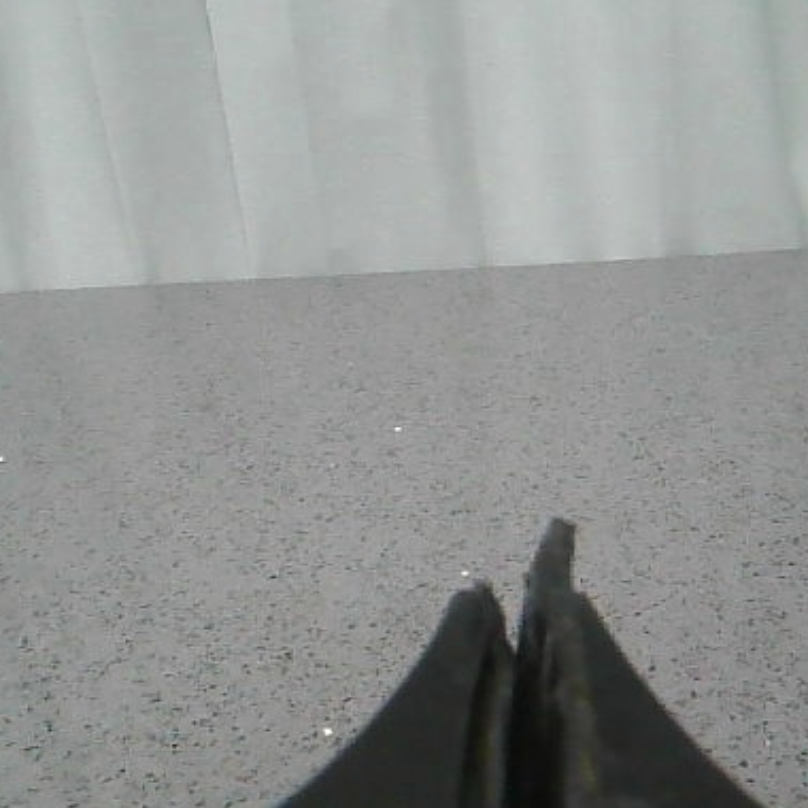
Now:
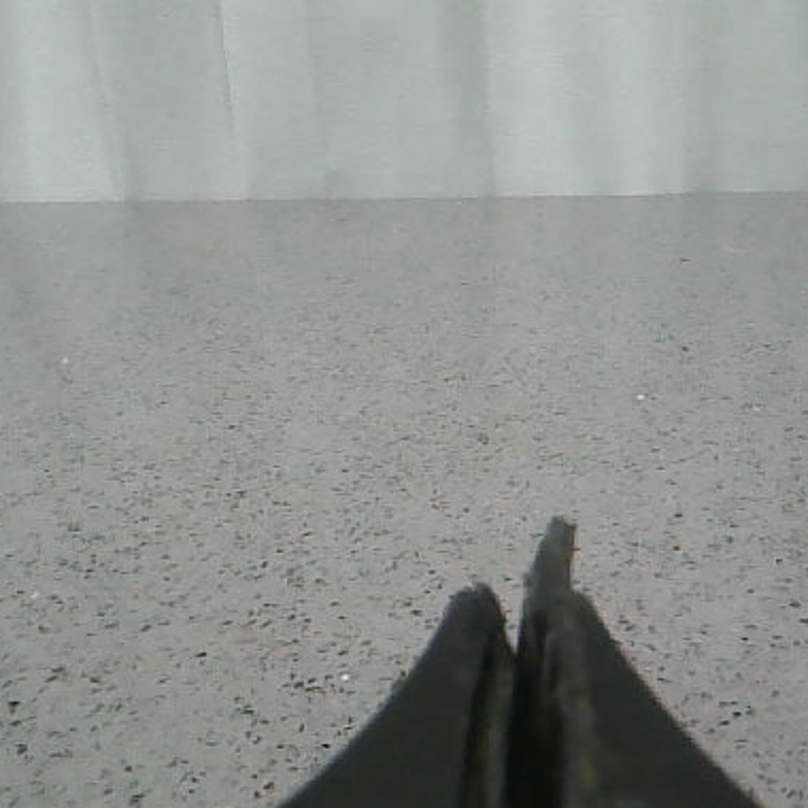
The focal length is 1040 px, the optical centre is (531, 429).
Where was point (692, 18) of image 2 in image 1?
[663, 97]
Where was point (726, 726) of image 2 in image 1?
out of view
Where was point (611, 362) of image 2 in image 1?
[593, 481]
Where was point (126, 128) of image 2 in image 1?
[141, 215]
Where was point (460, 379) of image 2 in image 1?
[462, 506]
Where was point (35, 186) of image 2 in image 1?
[58, 269]
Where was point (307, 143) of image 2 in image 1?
[309, 223]
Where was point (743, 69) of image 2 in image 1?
[712, 140]
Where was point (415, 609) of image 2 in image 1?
hidden
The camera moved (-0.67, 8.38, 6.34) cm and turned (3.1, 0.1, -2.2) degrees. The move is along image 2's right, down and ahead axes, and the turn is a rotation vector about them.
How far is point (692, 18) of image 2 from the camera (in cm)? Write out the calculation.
In image 1: (663, 97)
Lens distortion: small
Without the rotation = (663, 97) rotated by (-3.1, -0.1, 2.2) degrees = (671, 163)
Disparity in y = 163 − 18 = 145 px
Pixels from centre = 163 − 429 = -266 px
Depth = (focal length × move down − pixels from centre × move ahead) / disparity = (1040 × 8.38 − (-266) × 6.34) / 145 = (8715.2 − (-1686.44)) / 145 = 10401.64 / 145 = 71.7 cm
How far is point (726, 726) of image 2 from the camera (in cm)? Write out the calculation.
In image 1: out of view, so can't triangulate
Depth ≈ 23.5 cm
